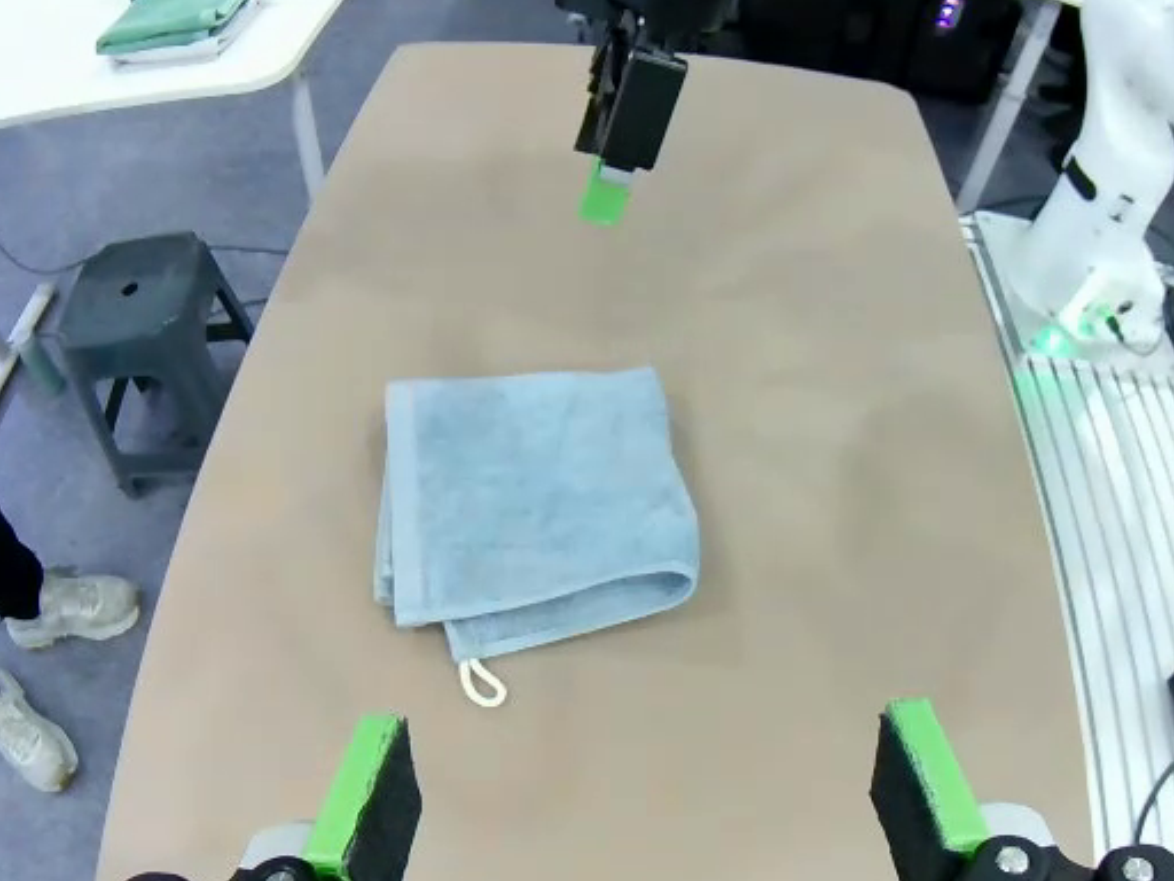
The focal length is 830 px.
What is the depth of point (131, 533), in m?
1.446
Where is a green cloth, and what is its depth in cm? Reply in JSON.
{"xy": [170, 14], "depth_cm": 79.4}
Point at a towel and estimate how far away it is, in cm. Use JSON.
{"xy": [537, 521], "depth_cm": 51.9}
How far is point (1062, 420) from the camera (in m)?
0.801
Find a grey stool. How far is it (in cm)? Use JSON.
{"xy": [134, 320], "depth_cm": 119.5}
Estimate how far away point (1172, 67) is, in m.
0.567
